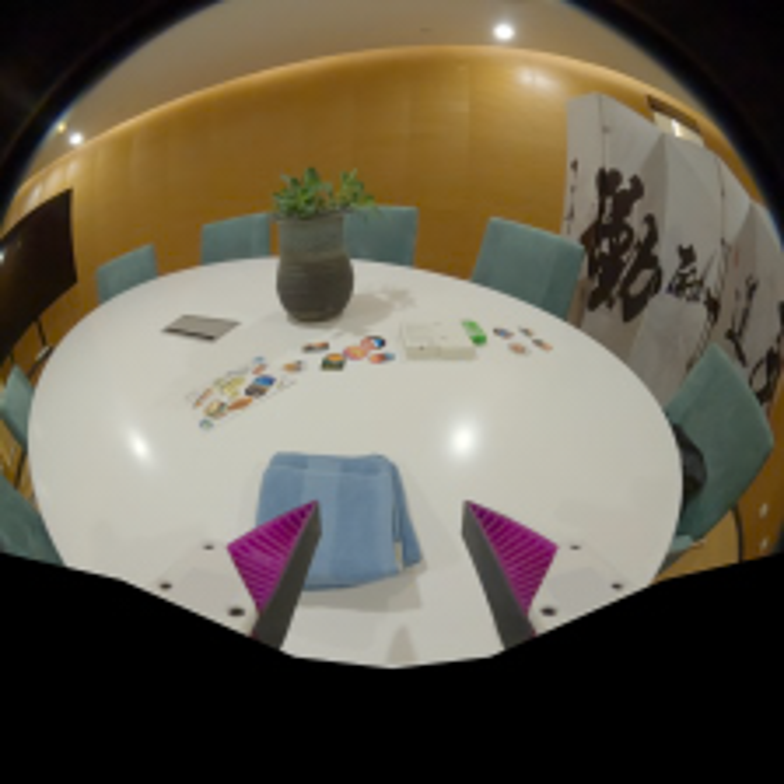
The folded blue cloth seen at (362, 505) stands 4.5 cm high.
